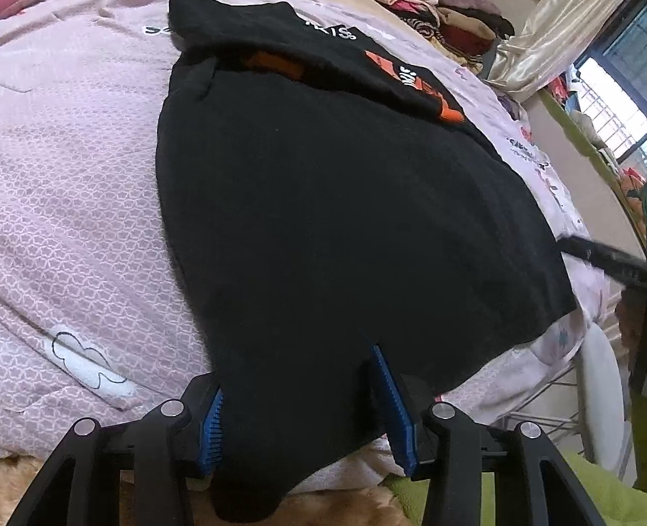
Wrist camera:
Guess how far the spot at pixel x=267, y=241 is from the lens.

About 125 millimetres.

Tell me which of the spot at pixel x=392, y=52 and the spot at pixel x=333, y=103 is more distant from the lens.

The spot at pixel x=392, y=52.

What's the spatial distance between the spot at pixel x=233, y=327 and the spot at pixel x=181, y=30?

About 255 millimetres.

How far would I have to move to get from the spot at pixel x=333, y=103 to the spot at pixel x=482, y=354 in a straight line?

About 208 millimetres.

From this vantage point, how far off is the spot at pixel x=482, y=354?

About 167 millimetres.

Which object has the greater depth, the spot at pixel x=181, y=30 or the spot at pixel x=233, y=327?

The spot at pixel x=181, y=30.

